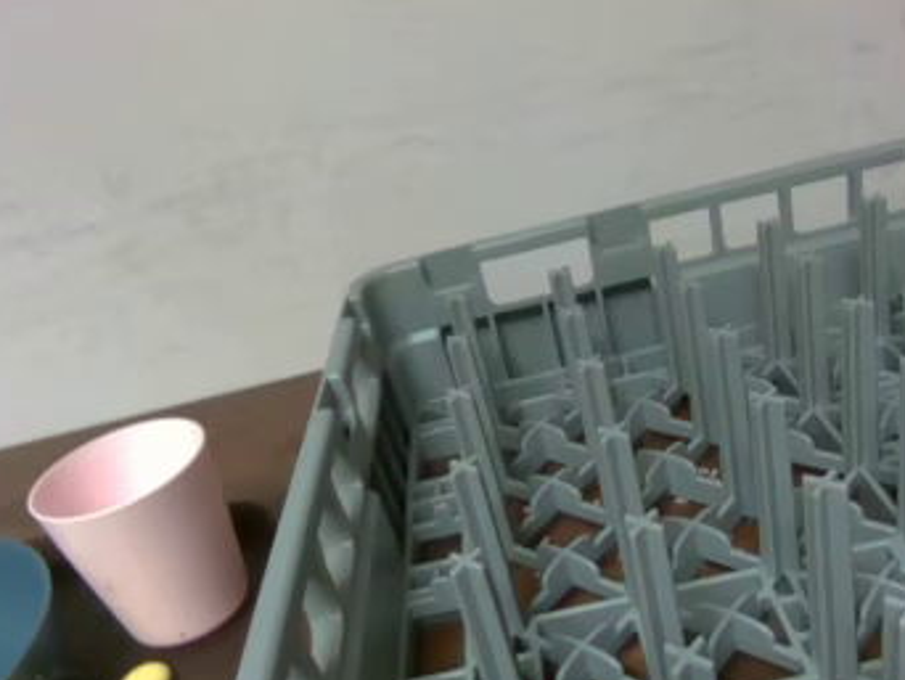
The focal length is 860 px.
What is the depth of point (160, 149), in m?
0.547
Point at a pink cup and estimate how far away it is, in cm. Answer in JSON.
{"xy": [123, 511], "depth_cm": 33.9}
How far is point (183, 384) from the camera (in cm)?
62.7
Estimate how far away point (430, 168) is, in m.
0.565
